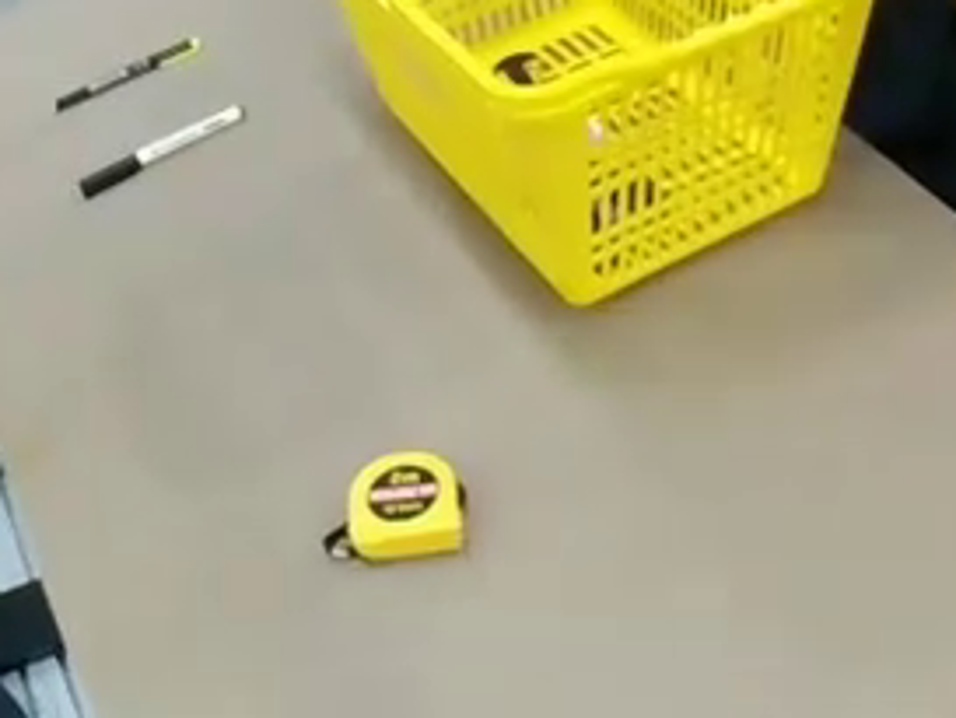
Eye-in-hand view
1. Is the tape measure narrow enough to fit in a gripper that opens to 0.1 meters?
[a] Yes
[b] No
[a]
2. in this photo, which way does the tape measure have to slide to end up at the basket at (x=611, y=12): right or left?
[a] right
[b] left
[a]
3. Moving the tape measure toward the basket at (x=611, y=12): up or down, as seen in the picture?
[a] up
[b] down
[a]
